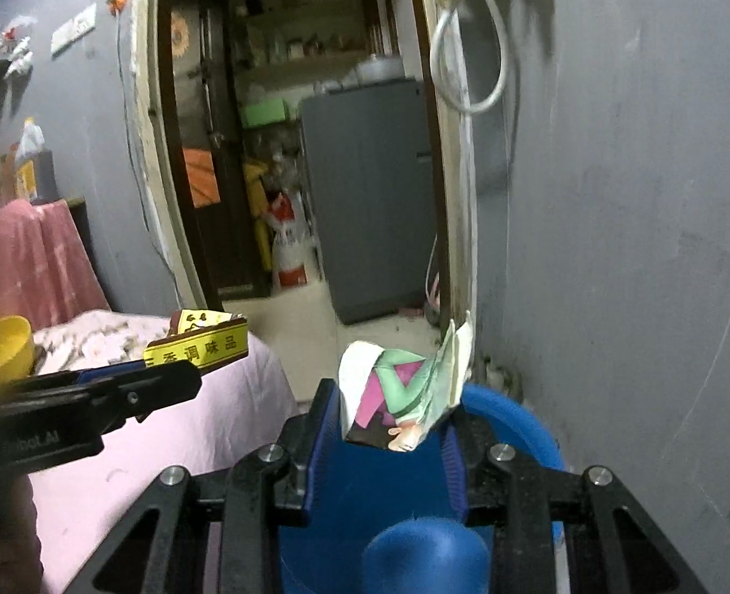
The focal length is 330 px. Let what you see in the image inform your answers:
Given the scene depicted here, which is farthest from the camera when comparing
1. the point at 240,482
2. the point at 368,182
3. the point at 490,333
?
the point at 368,182

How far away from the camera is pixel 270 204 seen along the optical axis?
1.577m

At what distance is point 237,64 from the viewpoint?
4.864 feet

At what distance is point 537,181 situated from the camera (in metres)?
0.597

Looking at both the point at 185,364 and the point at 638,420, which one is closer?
the point at 185,364

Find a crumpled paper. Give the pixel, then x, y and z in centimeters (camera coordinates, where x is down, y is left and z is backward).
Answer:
[405,391], at (3.1, -1.3, -10.5)

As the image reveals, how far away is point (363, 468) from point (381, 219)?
0.886 metres

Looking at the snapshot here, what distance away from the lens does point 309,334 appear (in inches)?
50.78

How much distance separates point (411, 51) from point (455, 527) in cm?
171.3

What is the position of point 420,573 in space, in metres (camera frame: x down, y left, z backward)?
(0.388, -0.073, -0.343)

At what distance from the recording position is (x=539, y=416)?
2.376ft

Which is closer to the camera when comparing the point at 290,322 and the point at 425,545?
the point at 425,545

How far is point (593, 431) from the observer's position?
0.503m

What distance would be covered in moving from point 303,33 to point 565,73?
1.757 metres

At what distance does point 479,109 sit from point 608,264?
39.1cm

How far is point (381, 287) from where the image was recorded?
1.236m

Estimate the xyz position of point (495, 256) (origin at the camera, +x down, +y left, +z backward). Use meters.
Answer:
(-0.105, -0.333, -0.802)

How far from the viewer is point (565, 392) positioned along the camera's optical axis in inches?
23.81

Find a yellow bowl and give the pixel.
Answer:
[5, 343]
